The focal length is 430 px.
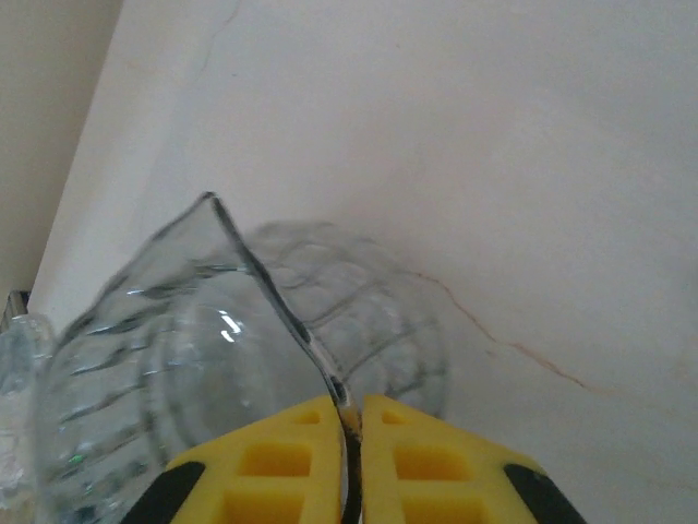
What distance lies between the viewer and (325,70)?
211 mm

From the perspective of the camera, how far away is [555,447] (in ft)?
0.434

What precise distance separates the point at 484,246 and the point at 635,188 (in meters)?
0.048

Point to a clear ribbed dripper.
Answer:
[218, 349]

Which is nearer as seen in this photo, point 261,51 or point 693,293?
point 693,293

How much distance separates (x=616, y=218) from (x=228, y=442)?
12.1 cm

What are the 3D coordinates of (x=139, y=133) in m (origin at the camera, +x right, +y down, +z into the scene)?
(-0.172, -0.106, 0.352)

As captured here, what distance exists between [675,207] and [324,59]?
16.4cm

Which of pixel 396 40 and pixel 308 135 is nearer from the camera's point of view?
pixel 396 40

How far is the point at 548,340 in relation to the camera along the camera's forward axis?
0.136m

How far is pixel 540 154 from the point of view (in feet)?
0.463

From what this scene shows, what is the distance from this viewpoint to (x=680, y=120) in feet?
0.385

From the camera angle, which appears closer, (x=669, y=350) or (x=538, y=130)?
(x=669, y=350)

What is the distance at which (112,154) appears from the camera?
386 millimetres

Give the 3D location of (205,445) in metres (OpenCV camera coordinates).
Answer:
(-0.023, 0.029, 0.068)

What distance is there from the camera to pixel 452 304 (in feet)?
0.519

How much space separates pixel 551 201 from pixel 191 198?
0.752 feet

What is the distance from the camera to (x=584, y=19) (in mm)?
135
